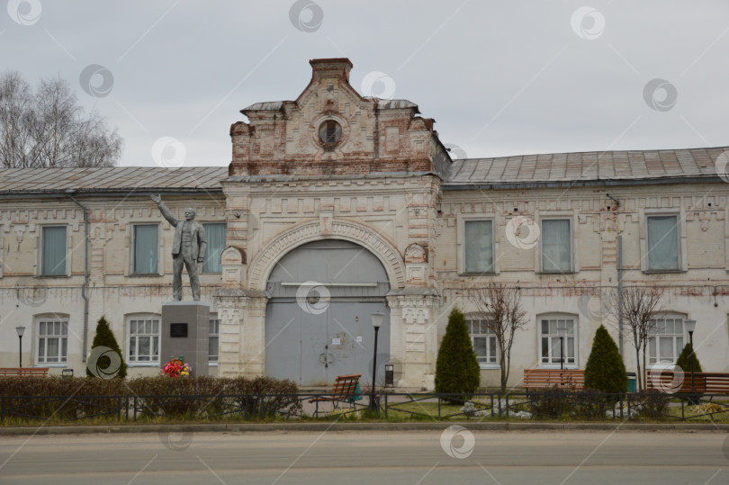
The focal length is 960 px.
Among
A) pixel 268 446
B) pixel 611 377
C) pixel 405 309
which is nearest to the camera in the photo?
pixel 268 446

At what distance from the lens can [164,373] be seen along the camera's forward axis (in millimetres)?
22188

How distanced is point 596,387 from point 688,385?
13.9 ft

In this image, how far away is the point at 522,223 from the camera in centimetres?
3238

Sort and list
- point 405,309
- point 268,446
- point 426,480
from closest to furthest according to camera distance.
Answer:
point 426,480
point 268,446
point 405,309

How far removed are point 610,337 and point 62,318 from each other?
786 inches

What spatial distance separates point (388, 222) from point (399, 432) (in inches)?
496

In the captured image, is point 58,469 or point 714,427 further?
point 714,427

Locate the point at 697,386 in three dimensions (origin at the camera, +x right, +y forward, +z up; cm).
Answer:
(941, 2697, -407)

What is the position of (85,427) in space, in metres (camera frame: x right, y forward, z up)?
(-5.56, 19.00, -3.69)

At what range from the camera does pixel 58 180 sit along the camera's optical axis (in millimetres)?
36875

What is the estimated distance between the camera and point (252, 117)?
105 feet

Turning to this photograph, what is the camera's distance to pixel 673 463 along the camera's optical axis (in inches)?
551

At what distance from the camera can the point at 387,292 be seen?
3091 cm

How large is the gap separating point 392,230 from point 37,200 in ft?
44.6

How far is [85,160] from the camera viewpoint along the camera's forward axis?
52406 millimetres

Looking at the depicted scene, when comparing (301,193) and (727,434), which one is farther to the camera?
(301,193)

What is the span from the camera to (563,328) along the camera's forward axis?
31453 mm

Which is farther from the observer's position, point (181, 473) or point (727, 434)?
point (727, 434)

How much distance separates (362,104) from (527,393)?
13.4m

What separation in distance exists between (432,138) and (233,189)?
6842 mm

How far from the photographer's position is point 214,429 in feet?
63.1

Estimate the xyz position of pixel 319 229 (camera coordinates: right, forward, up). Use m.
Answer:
(-1.47, 31.52, 0.42)
